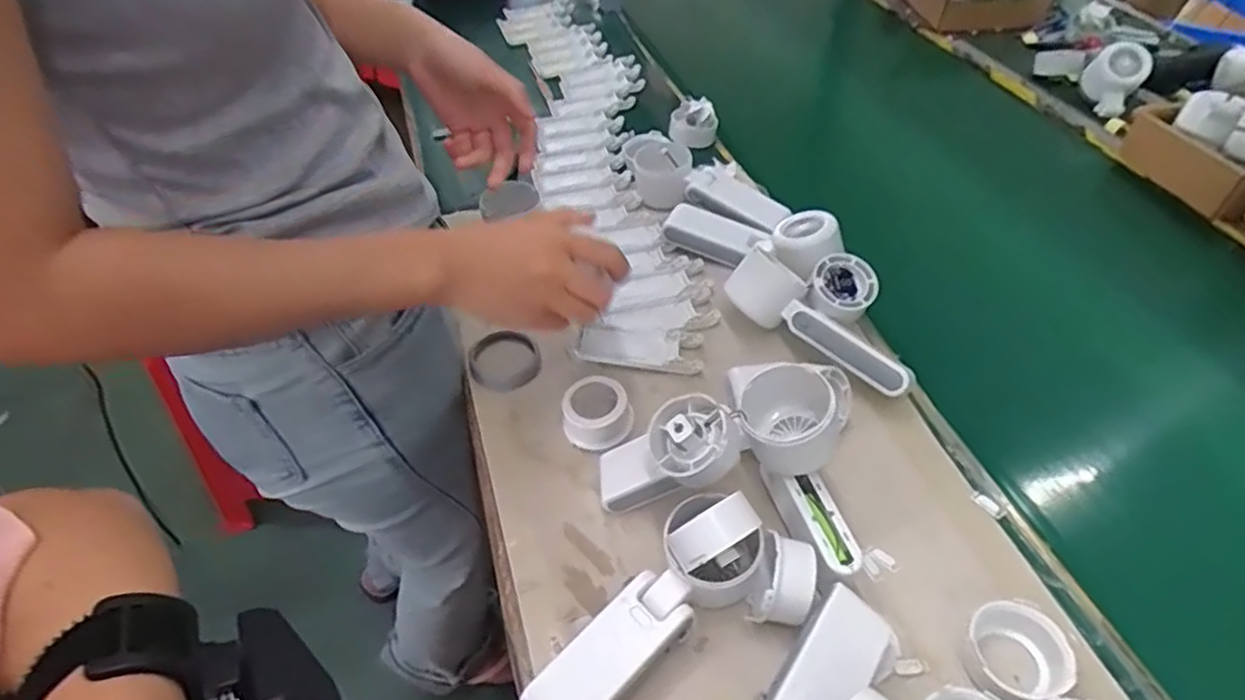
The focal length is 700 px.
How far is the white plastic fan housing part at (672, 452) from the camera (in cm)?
45.9
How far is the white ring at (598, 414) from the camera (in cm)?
51.9
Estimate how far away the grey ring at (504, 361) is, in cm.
57.4
